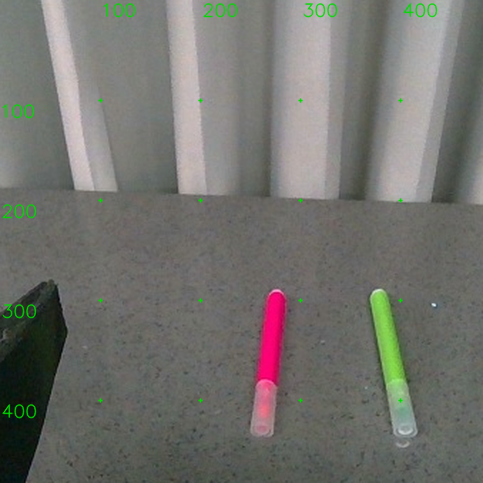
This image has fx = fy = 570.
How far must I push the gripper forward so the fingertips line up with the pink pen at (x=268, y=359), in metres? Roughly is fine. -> 0.22
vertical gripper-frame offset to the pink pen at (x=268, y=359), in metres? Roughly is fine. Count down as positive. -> 0.26
